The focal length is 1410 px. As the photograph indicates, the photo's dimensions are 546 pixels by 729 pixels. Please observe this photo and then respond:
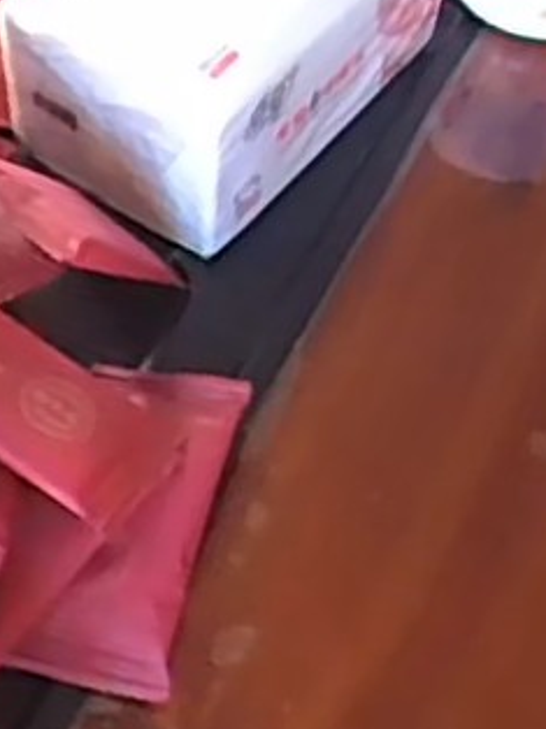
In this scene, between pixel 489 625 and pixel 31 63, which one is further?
pixel 31 63

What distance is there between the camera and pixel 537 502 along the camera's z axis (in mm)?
417

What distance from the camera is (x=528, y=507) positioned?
41.6 centimetres

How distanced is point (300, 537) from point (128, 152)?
0.134m

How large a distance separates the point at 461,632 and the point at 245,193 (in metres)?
0.150

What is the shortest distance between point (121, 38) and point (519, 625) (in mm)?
201

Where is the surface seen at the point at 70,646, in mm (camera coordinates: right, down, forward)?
(-53, 73, 377)

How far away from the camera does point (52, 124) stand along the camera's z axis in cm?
46.3

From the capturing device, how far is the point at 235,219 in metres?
0.458

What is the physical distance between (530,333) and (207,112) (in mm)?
123

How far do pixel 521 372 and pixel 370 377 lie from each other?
1.83 inches

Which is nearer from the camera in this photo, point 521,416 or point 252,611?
point 252,611

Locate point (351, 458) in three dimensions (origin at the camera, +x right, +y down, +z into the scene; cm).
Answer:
(2.2, 2.6, 41.8)

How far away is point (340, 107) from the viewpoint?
47.8cm

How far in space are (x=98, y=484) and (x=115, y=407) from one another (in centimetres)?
3.2

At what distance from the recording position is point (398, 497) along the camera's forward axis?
413 mm

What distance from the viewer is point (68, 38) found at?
16.60 inches

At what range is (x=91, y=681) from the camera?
37.4 cm

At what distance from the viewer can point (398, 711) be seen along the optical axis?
0.380 m

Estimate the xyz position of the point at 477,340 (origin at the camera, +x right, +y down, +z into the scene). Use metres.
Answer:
(0.063, -0.008, 0.444)
